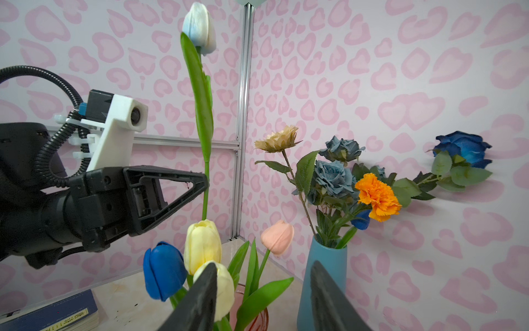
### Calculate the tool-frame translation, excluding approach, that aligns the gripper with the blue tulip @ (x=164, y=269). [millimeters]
84 mm left, 58 mm down

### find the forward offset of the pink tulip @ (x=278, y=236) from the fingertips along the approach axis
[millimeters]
111 mm

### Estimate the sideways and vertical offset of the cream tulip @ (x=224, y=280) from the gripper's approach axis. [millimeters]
26 mm left, 41 mm down

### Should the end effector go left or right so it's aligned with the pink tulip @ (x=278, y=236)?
Right

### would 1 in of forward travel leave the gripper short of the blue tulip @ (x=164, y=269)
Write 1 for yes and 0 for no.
1

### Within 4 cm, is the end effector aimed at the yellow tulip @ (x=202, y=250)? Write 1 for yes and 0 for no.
0

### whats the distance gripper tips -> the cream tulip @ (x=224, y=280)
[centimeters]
5.4 cm

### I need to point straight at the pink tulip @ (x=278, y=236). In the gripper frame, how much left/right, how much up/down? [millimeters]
21 mm right, 92 mm down

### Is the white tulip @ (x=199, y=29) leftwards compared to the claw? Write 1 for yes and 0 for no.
1

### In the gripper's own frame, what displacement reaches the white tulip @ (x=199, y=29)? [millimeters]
61 mm left, 119 mm up, 160 mm forward

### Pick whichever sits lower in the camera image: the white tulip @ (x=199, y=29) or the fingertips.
The fingertips

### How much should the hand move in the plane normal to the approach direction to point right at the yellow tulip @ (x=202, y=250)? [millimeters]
48 mm left, 37 mm down

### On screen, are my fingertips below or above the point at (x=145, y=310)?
Above

